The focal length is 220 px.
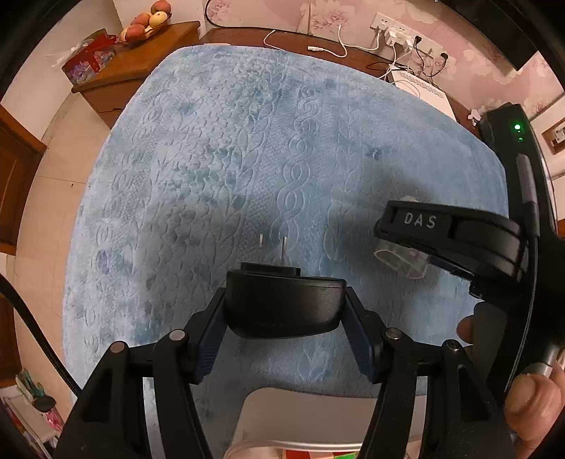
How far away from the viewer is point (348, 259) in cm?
18.0

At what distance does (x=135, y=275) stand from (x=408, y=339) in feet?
0.661

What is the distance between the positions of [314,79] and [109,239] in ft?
0.954

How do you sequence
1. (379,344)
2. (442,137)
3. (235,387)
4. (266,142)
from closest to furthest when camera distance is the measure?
(379,344) → (235,387) → (266,142) → (442,137)

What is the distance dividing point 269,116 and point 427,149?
196 mm

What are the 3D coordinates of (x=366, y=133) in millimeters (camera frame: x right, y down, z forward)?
(91, -112, 206)

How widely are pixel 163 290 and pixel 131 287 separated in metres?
0.035

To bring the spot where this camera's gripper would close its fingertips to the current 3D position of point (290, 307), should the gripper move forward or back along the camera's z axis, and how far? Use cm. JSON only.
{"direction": "back", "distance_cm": 3.8}

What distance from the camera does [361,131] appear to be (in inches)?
8.10

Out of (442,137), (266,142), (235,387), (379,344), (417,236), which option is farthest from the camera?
(442,137)

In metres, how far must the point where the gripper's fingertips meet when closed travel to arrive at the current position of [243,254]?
0.056

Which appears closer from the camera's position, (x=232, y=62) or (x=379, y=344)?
(x=379, y=344)

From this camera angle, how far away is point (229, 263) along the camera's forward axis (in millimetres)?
169

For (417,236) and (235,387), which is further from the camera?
(235,387)

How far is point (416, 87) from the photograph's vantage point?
0.597m

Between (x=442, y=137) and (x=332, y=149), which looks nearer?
(x=332, y=149)

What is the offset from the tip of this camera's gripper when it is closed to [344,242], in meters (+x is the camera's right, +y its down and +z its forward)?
(0.053, -0.030, 0.051)

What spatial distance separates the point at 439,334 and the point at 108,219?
14.38 inches

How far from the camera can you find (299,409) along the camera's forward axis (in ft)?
0.491

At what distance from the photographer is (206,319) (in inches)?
3.31

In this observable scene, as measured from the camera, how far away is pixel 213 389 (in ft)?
0.484

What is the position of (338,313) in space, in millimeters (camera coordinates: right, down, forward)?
(27, 37, 97)

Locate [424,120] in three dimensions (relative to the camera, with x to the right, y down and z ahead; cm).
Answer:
(19.7, -16.2, 22.5)

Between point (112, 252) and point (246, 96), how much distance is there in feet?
0.696

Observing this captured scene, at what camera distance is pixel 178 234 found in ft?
0.554

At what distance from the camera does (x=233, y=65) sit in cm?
20.9

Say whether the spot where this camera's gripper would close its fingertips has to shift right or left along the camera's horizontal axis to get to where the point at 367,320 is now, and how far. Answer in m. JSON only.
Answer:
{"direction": "right", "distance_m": 0.037}
